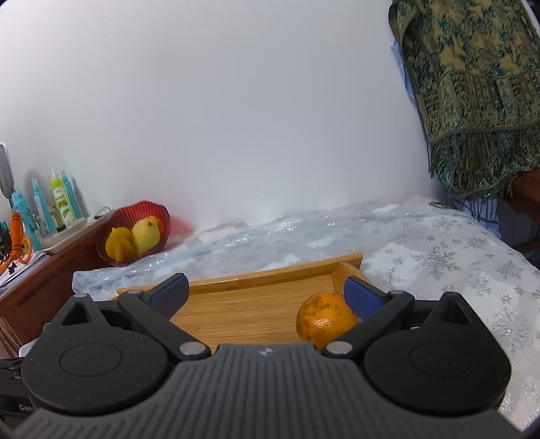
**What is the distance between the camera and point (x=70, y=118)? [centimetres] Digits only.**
62.8

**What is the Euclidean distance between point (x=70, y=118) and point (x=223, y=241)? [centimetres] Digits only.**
73.2

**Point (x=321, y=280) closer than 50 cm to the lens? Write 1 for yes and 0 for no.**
1

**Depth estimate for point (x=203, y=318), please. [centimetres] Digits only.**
27.4

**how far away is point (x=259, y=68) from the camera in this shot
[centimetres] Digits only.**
53.7

